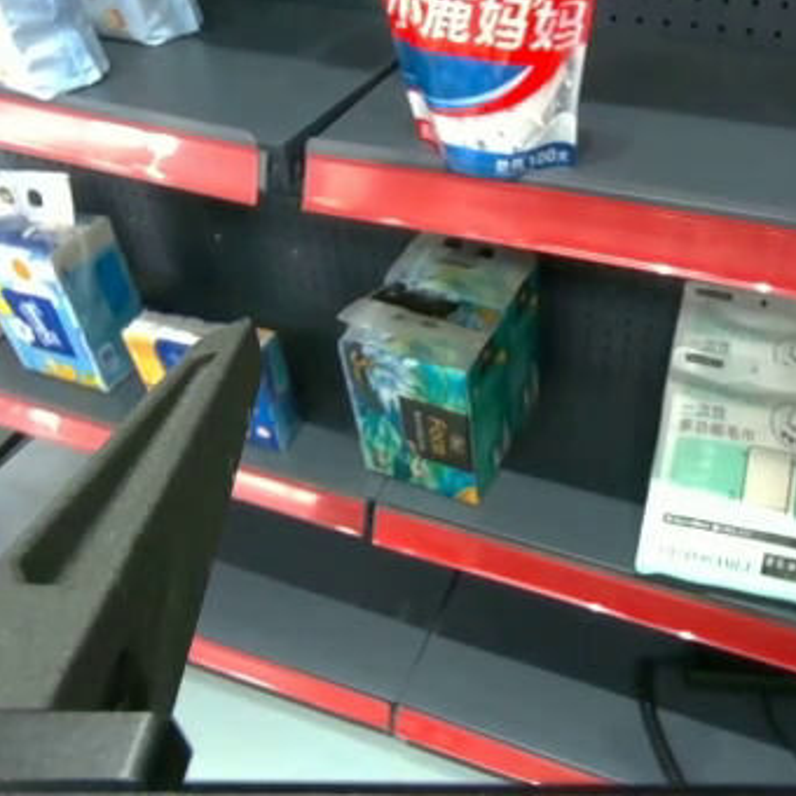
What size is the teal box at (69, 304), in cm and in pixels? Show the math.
Real span ≈ 19.5 cm
Edges: (28, 221), (112, 389)
Span in pixels = √((112 - 28)² + (389 - 221)²) = 188 px
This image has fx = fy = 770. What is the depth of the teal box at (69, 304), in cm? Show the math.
Distance = focal length × real span / span in pixels = 770 × 19.5 / 188 = 79.9 cm
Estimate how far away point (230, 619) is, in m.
1.02
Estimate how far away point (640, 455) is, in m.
0.81
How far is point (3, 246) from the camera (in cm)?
77.5
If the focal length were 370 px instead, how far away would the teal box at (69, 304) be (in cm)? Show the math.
Distance = focal length × real span / span in pixels = 370 × 19.5 / 188 = 38.4 cm
